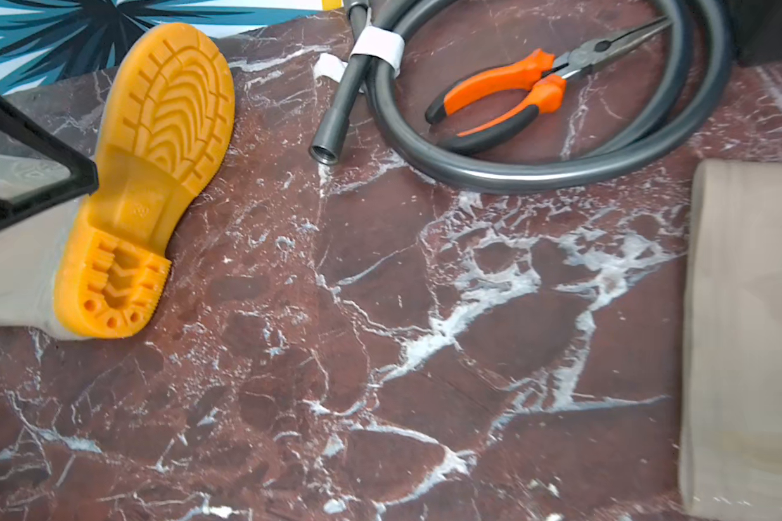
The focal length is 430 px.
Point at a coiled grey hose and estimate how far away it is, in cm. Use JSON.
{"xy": [687, 0], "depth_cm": 28.8}
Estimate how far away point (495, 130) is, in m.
0.283
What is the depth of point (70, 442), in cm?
31.4
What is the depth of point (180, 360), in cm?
31.1
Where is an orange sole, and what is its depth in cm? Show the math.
Position in the image: (168, 114)
Endpoints: (106, 338), (195, 28)
Span in pixels = √((195 - 106)² + (338 - 28)²) = 323 px
True span ≈ 23.4 cm
Distance = focal length · true span / span in pixels = 430 · 23.4 / 323 = 31.2 cm
